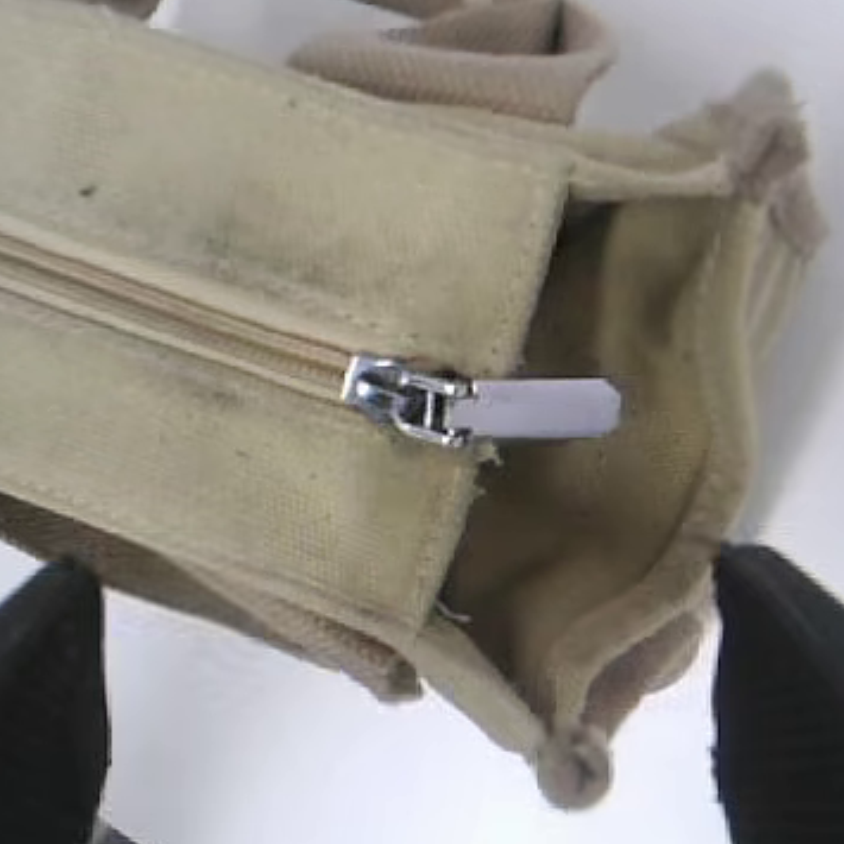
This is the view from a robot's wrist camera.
Left/right offset of the bag @ (265, 341) with respect to the end effector? A rough figure will do. Spell it out.
left by two centimetres

The bag @ (265, 341): still ahead of the fingertips after they advance 12 centimetres in the direction they face?
no

